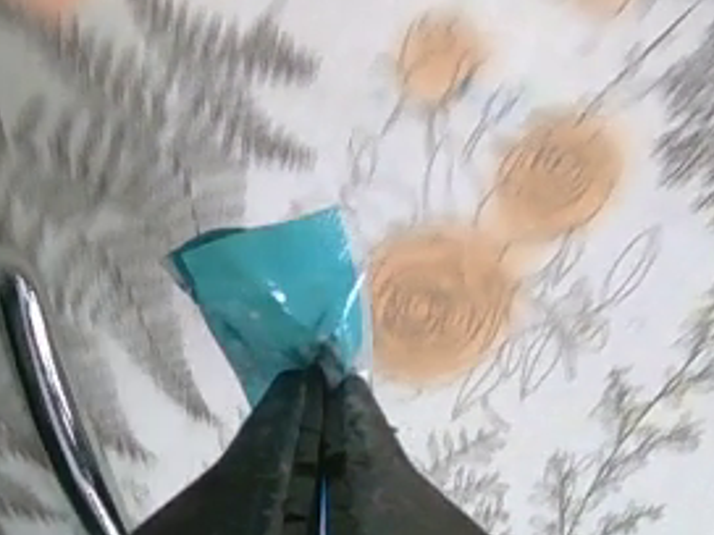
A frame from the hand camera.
Work out how far point (195, 216) is from the camera's viewpoint. Roughly is fine.
Answer:
240 millimetres
Is point (507, 279) less than 500 millimetres from the camera?
Answer:
yes
From this vantage point, how far off is point (124, 399)? Roughly is fine.
Answer:
255 millimetres
distance from camera to point (513, 460)? Roughly is fine.
Answer:
282 millimetres
How far from the camera would you say point (699, 266) is? Roughly is fine.
Answer:
268 millimetres
How far apart, point to point, are point (195, 216) and point (699, 266)? Roughly is fine.
Answer:
119 millimetres
